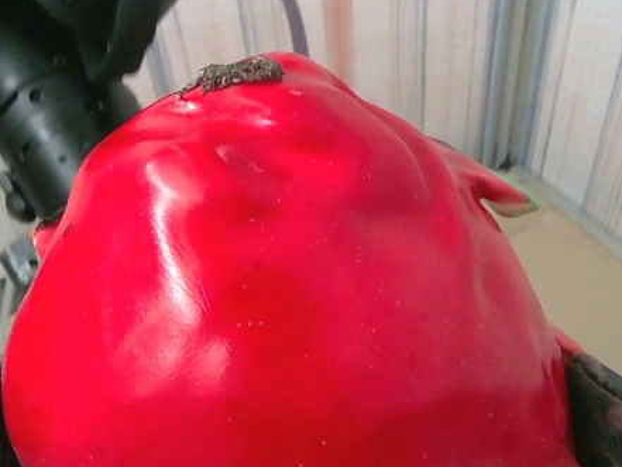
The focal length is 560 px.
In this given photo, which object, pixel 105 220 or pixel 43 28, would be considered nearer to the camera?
pixel 105 220

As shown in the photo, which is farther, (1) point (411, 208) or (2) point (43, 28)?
(2) point (43, 28)

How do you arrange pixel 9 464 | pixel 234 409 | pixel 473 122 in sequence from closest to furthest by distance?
pixel 234 409 → pixel 9 464 → pixel 473 122

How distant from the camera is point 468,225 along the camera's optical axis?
7.5 centimetres

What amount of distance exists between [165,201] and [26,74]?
0.570 feet

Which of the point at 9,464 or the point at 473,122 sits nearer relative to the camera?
the point at 9,464

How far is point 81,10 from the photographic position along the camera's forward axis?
7.26 inches

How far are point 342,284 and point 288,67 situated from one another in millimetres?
29

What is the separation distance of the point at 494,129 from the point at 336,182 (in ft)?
2.744

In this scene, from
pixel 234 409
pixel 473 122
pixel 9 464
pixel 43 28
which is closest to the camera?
pixel 234 409

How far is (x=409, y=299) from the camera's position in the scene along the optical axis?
64 mm

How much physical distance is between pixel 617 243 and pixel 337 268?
29.16 inches

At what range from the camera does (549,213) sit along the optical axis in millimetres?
737

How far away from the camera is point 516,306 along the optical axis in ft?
0.249

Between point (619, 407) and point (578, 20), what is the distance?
718 millimetres

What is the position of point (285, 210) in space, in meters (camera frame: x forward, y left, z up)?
(0.061, 0.003, 0.003)

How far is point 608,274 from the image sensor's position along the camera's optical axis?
646 mm

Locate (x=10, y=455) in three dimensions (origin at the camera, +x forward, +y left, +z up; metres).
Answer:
(0.079, 0.043, -0.031)

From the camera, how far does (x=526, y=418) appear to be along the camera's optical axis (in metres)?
0.071

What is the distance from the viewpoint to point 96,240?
0.062 metres

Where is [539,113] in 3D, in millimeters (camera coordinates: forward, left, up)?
(787, -323, 170)

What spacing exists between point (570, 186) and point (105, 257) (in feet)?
2.646

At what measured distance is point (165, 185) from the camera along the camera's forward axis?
0.196 feet
